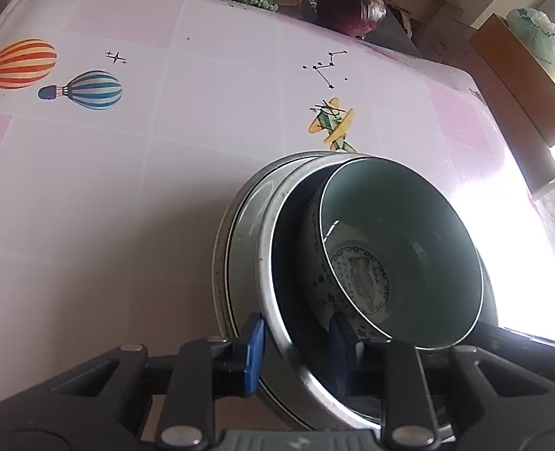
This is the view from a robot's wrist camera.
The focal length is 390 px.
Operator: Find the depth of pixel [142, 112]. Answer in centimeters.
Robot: 26.3 centimeters
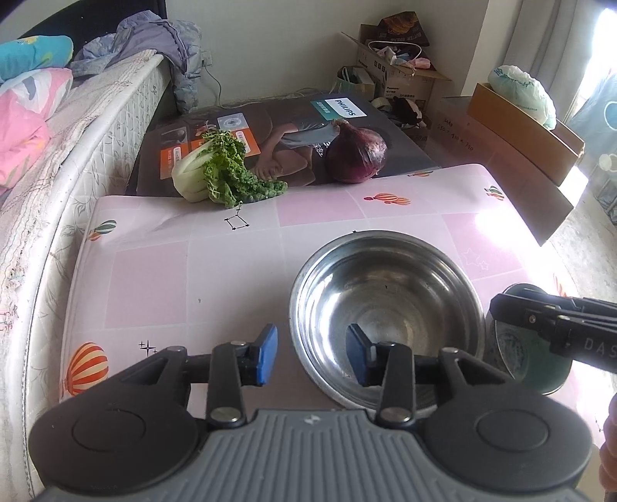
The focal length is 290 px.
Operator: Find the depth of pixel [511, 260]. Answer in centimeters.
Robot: 31.6 centimeters
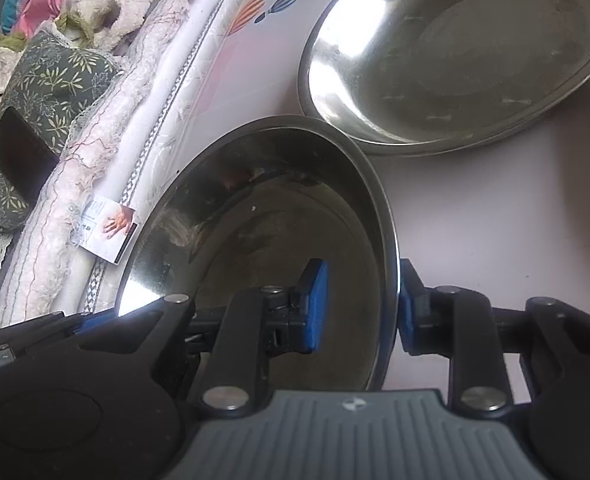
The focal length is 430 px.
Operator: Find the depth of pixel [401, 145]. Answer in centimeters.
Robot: 16.0 centimeters
